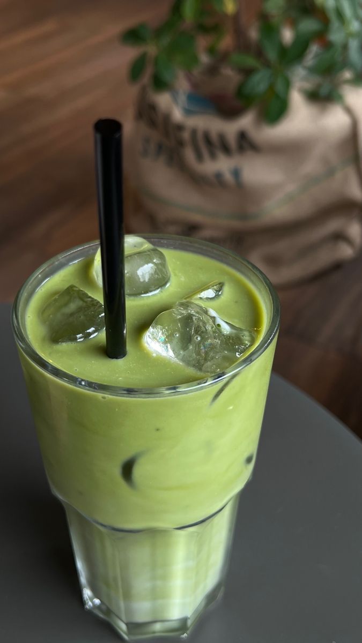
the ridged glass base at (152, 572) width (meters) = 0.061
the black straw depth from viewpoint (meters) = 0.349
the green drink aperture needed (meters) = 0.081
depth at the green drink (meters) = 0.371
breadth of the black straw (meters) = 0.007
